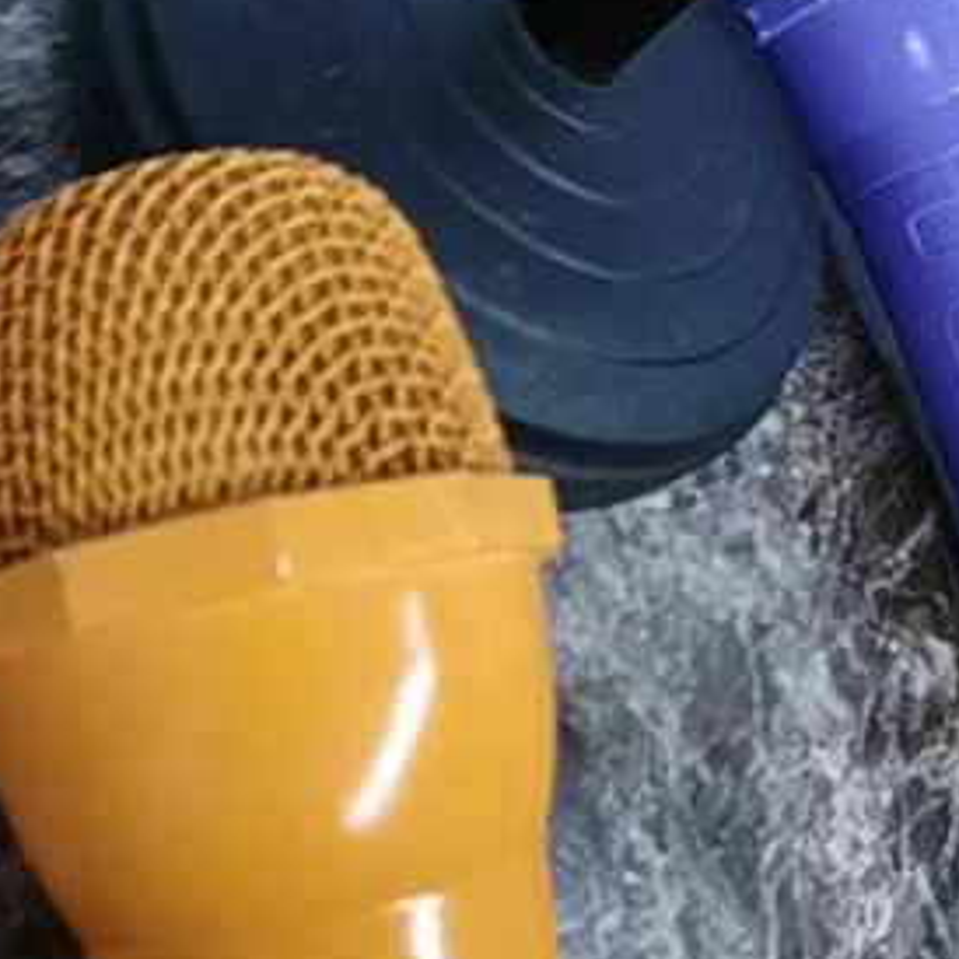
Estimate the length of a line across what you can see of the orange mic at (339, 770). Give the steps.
Physical size ≈ 3.8 cm
Endpoints: (3, 805), (554, 749)
Size in pixels = sqrt((554 - 3)^2 + (805 - 749)^2) = 554 px
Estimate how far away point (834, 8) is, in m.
0.169
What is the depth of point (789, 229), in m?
0.160
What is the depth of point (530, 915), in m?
0.081
